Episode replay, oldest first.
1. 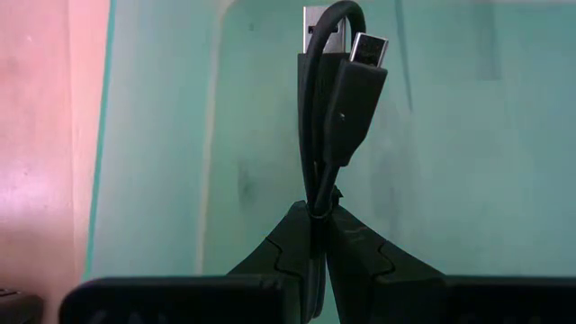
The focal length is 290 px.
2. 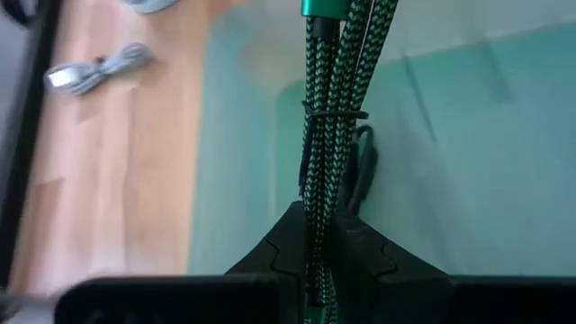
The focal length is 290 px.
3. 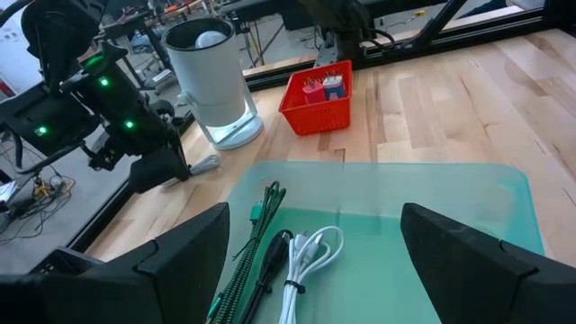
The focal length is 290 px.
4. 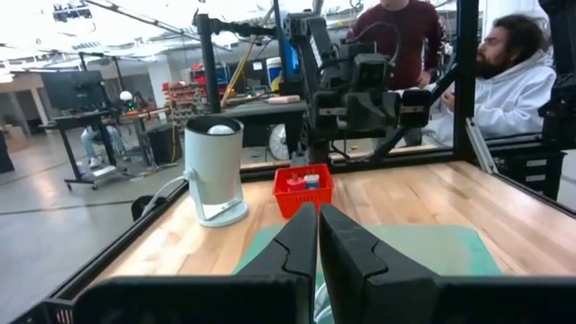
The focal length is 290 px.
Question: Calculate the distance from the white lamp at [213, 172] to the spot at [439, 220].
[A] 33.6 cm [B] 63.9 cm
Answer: [A] 33.6 cm

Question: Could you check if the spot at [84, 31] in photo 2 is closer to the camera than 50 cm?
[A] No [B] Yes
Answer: [B] Yes

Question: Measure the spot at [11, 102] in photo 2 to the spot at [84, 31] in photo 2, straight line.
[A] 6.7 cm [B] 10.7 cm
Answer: [B] 10.7 cm

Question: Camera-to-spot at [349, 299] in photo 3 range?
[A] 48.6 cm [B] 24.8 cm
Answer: [B] 24.8 cm

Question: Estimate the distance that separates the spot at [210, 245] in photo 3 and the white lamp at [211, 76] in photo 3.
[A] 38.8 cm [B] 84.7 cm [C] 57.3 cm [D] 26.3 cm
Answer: [A] 38.8 cm

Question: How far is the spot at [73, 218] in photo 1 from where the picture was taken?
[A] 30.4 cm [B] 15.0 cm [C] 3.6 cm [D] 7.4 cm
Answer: [B] 15.0 cm

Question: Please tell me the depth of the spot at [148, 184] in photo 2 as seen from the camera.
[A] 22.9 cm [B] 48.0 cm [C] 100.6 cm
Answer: [A] 22.9 cm

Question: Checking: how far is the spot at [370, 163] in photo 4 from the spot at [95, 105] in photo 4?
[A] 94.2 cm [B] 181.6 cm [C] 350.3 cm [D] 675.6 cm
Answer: [C] 350.3 cm

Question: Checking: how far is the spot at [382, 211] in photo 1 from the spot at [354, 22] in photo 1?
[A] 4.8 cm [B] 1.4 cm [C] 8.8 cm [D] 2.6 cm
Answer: [C] 8.8 cm

